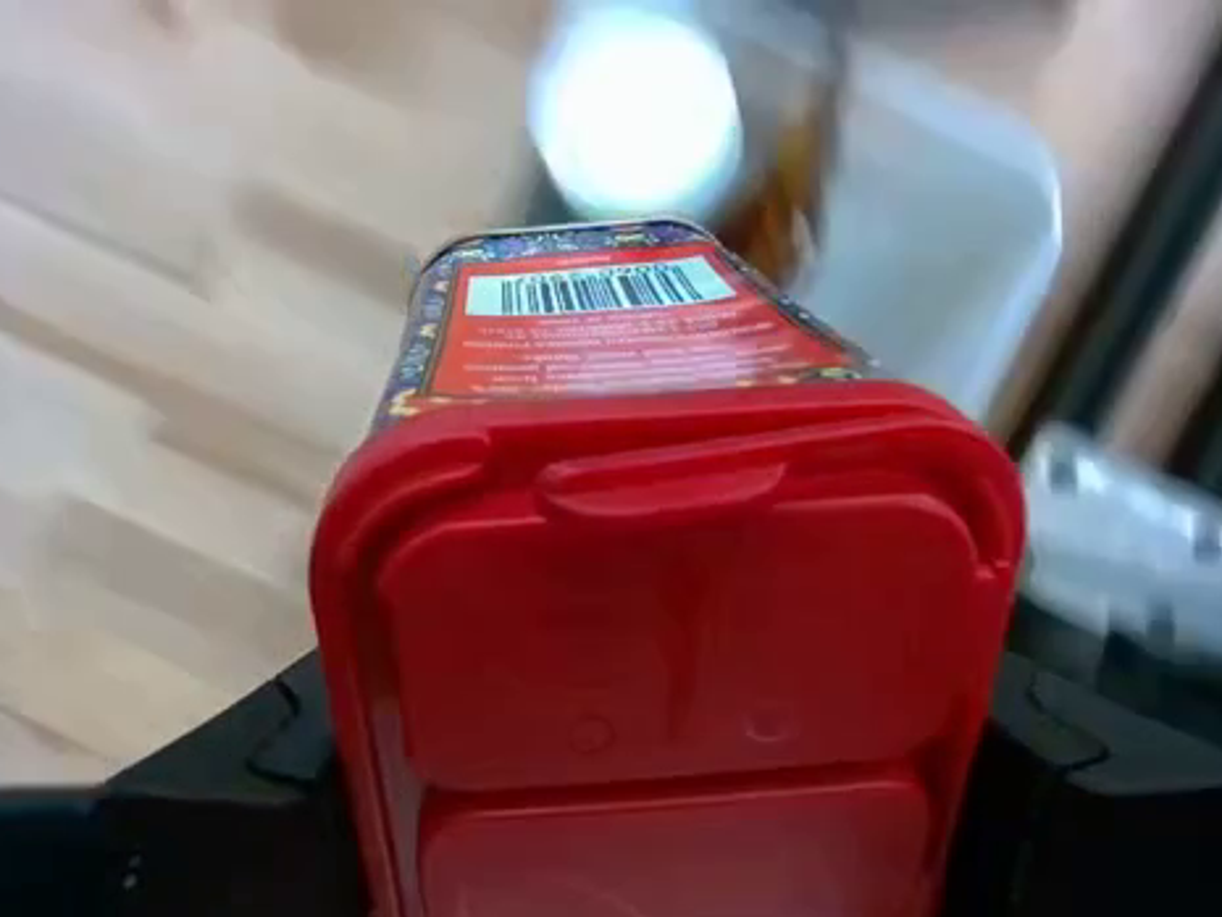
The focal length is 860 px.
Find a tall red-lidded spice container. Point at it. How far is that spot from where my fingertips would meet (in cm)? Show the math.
Where the fingertips would meet: pixel (648, 615), depth ≈ 10.9 cm
Tall red-lidded spice container: pixel (645, 526), depth ≈ 5.5 cm
Ahead = object depth - fingertip depth = 5.5 - 10.9 = -5.4 cm
Right of the fingertips ≈ -0.5 cm
Down from the fingertips ≈ -1.5 cm
Straight-line distance = √(ahead² + right² + down²) = √((-5.4)² + (-0.5)² + (-1.5)²) = 5.6 cm
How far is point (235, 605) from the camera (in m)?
0.316
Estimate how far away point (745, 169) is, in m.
0.191
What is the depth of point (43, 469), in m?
0.312
